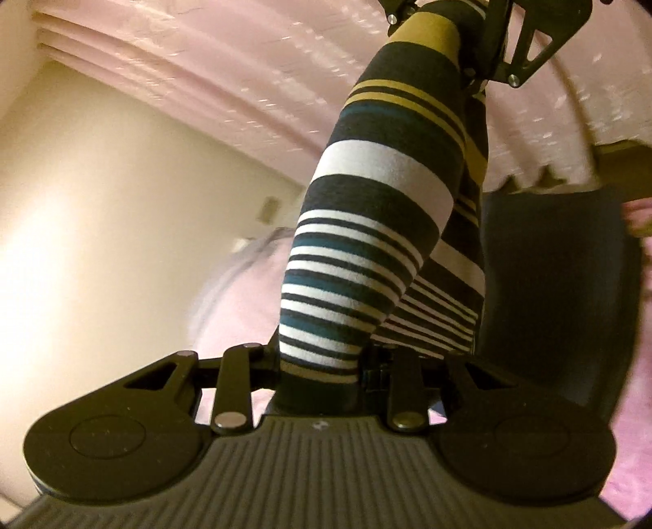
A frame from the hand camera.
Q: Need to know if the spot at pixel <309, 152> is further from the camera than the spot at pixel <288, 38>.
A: yes
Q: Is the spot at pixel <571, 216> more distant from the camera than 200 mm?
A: yes
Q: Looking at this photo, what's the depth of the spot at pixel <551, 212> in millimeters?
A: ~296 mm
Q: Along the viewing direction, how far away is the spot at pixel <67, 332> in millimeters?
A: ~1375 mm
